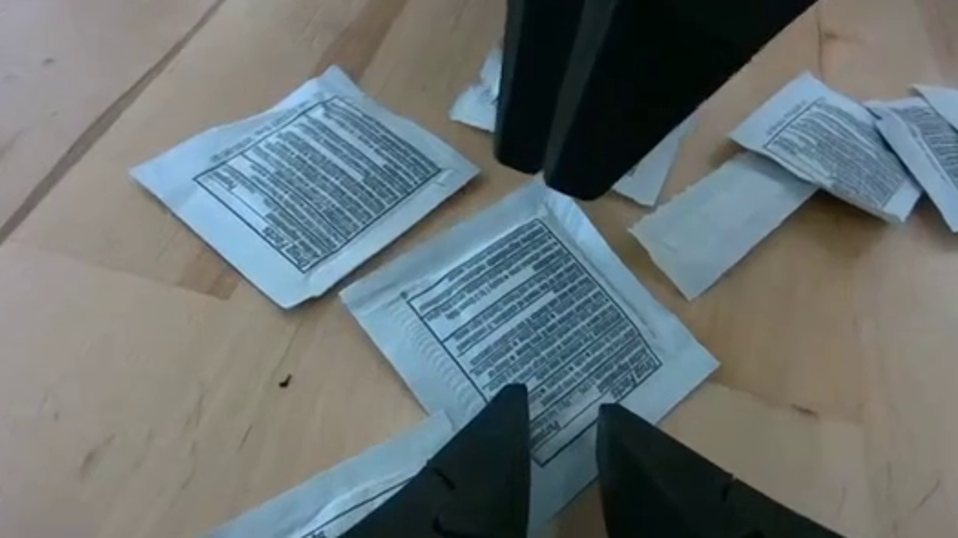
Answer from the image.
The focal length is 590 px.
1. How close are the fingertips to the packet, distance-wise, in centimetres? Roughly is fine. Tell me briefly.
The distance separating the packet from the fingertips is 2cm.
